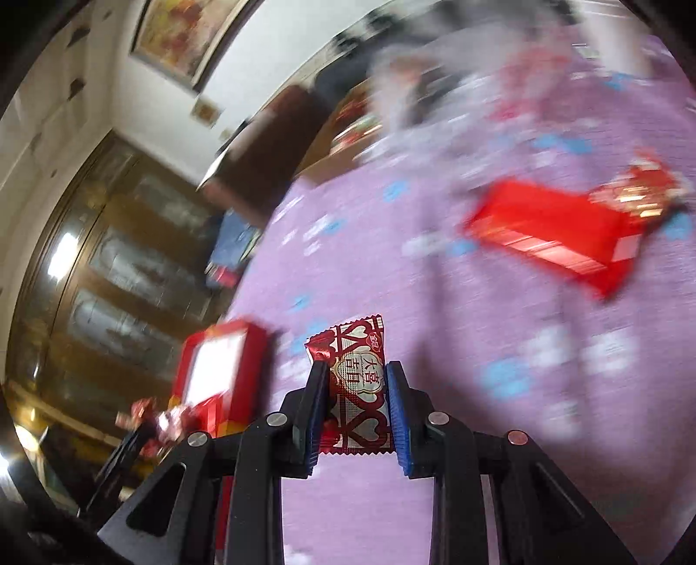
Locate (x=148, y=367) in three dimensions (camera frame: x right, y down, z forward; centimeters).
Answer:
(-231.7, 76.8, 227.4)

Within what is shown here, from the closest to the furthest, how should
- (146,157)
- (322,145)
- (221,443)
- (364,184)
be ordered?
(221,443) < (364,184) < (322,145) < (146,157)

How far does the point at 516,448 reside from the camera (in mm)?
60

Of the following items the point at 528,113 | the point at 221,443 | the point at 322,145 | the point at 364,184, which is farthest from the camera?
the point at 322,145

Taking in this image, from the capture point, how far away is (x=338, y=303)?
0.233m

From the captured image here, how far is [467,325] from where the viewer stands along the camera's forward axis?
0.146m

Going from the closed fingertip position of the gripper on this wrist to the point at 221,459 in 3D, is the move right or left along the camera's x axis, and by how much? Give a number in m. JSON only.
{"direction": "left", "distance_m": 0.041}

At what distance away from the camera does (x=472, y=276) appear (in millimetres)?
157

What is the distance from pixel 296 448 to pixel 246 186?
135.7 centimetres

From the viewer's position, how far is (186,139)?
2035 millimetres

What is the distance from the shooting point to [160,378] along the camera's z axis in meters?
2.371

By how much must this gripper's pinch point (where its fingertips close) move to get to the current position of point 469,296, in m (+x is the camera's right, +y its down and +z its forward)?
(0.068, -0.038, 0.024)

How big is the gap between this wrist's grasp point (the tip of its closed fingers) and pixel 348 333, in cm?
2.0

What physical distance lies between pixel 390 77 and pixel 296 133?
4.729 feet

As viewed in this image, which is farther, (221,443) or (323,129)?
(323,129)

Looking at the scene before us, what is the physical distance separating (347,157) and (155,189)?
10.762 ft

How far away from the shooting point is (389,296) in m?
0.196

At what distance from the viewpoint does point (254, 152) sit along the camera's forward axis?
1.164 metres

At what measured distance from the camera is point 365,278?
0.735ft

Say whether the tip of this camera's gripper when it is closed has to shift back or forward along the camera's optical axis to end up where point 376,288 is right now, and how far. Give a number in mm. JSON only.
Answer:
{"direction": "forward", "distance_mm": 80}

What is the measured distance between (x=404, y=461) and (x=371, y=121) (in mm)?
425

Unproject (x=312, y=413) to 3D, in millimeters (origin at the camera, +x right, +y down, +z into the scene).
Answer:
(-14, 38, 84)

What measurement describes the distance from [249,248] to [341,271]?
5.452 feet

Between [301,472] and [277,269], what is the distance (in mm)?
308

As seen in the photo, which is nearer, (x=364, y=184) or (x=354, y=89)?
(x=364, y=184)

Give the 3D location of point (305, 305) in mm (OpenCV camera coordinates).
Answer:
(-49, 6, 266)

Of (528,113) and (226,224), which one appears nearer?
(528,113)
